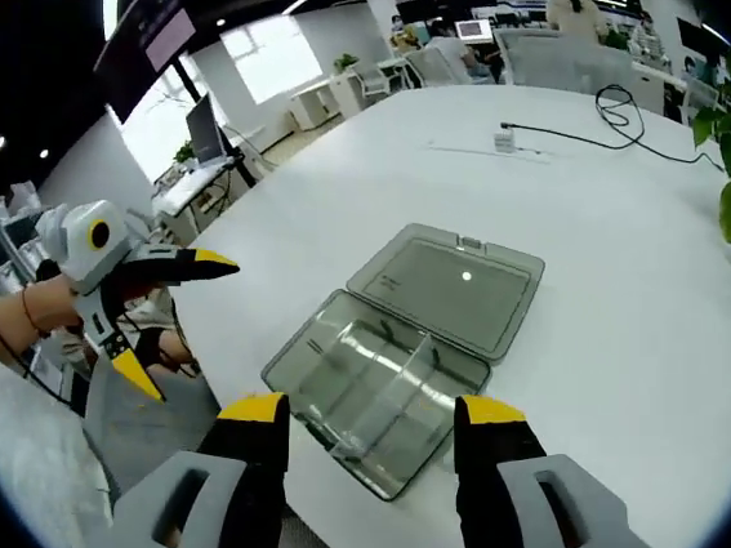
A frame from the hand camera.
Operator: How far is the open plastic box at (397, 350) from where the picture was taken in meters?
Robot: 0.248 m
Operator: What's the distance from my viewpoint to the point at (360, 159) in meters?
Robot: 0.592 m
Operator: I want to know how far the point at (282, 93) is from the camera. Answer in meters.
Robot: 4.214 m
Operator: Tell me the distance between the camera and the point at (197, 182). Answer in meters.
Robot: 0.739 m
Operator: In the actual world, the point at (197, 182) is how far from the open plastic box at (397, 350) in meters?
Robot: 0.849 m
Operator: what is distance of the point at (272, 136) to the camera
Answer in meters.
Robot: 4.464 m
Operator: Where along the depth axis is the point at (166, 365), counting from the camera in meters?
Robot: 0.844 m
